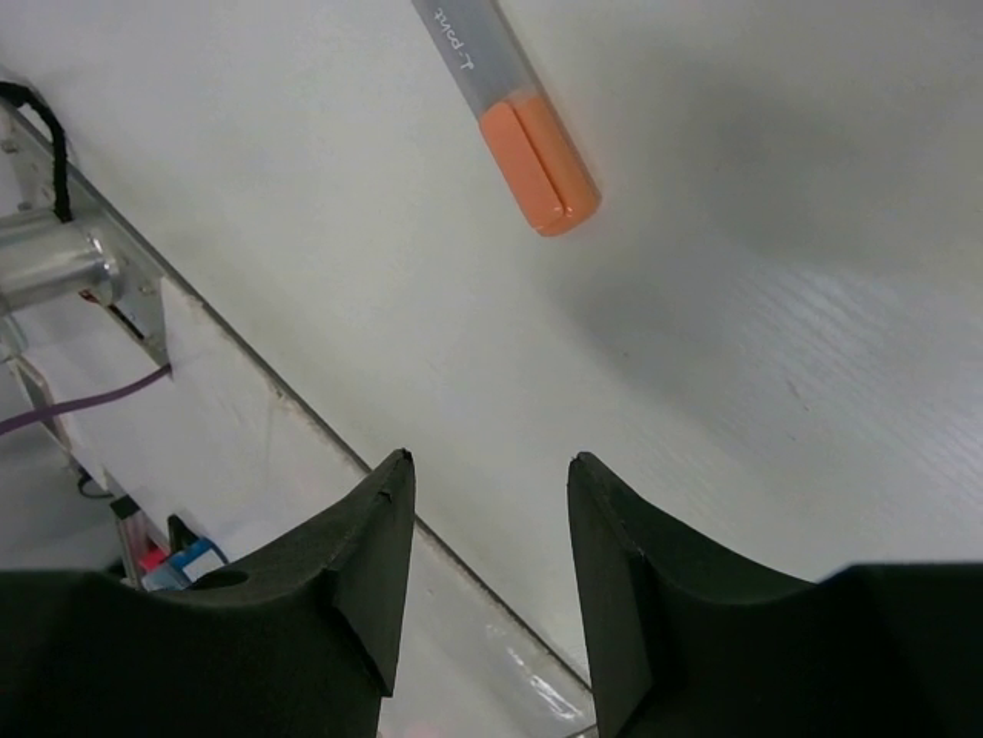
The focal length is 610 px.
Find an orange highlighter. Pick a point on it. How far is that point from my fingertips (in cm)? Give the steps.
Where the fingertips would meet: at (491, 464), depth ≈ 14.9 cm
Orange highlighter: at (550, 185), depth ≈ 19.2 cm
Ahead = object depth - fingertip depth = 19.2 - 14.9 = 4.3 cm
Right of the fingertips ≈ 1.8 cm
Down from the fingertips ≈ -8.2 cm
Distance = √(ahead² + right² + down²) = √(4.3² + 1.8² + (-8.2)²) = 9.4 cm
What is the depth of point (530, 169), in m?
0.193
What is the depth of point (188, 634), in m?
0.044
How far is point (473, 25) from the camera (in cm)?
19.5
